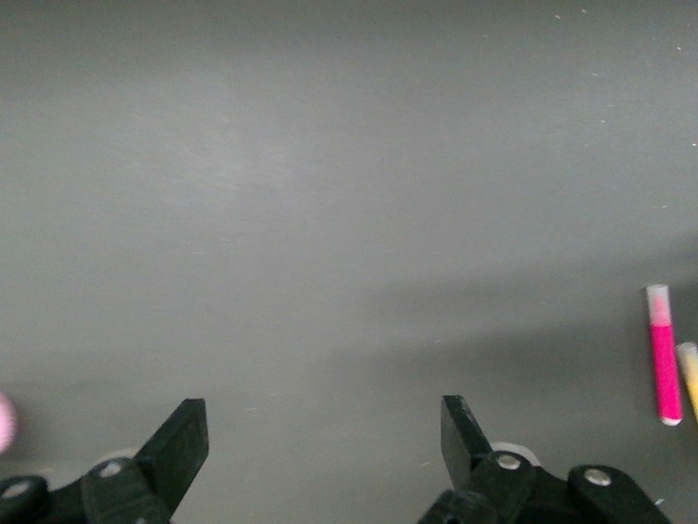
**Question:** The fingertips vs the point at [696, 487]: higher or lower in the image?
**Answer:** In the image, the fingertips appear higher than the point at [696, 487].

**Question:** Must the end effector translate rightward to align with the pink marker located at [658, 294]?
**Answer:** Yes.

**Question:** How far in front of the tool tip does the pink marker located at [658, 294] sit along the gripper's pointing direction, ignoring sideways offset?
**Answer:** 216 millimetres ahead.

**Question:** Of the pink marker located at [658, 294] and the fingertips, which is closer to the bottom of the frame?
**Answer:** The fingertips are nearer the bottom of the frame than the pink marker located at [658, 294].

